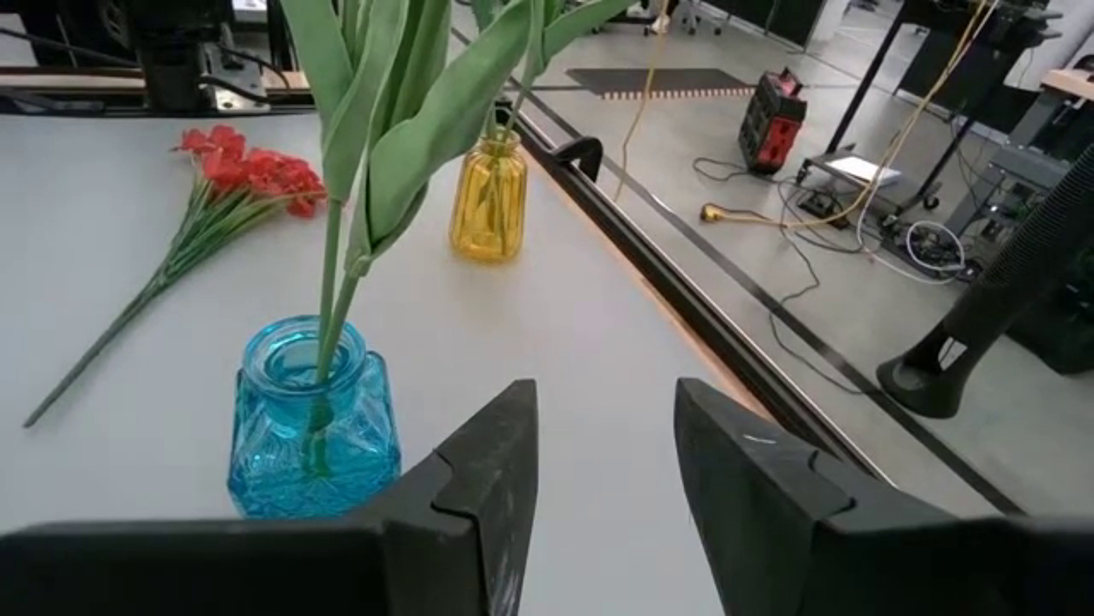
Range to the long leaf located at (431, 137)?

12.0cm

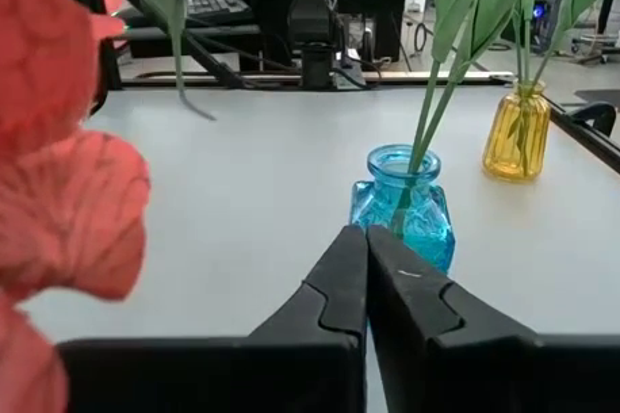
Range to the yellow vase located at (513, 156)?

51.0cm

